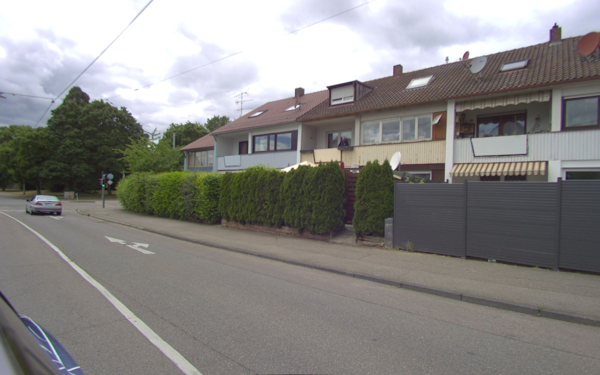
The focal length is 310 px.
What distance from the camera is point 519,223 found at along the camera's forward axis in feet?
22.9

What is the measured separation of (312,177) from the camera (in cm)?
1062

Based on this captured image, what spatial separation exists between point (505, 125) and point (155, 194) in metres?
21.3

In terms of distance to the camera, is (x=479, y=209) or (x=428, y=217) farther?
(x=428, y=217)

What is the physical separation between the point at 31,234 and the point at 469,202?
580 inches

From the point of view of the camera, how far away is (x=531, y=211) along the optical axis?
6.84 meters

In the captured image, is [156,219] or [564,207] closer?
[564,207]

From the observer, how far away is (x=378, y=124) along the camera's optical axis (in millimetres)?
16909

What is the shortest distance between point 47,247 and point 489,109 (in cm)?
1812

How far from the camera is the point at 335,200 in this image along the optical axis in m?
10.3

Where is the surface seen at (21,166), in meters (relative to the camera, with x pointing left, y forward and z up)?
(43.72, 49.80, 3.09)

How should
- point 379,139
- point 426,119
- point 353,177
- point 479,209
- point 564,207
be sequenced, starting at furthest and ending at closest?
1. point 379,139
2. point 426,119
3. point 353,177
4. point 479,209
5. point 564,207

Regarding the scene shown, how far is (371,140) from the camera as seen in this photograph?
1737 cm

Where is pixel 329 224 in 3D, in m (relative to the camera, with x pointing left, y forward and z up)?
(-1.10, 10.19, -1.22)

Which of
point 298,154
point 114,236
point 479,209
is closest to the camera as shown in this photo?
point 479,209

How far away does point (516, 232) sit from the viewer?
6.99 meters

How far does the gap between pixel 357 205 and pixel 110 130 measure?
56482 millimetres

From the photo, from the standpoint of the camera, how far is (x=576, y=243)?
6.34m

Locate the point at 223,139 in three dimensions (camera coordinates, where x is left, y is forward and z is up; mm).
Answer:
(6069, 26404, 3883)

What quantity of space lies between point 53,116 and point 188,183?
52.3m

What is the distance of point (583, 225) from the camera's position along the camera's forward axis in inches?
247

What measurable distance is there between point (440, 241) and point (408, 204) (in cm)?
122

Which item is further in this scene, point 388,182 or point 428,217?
point 388,182
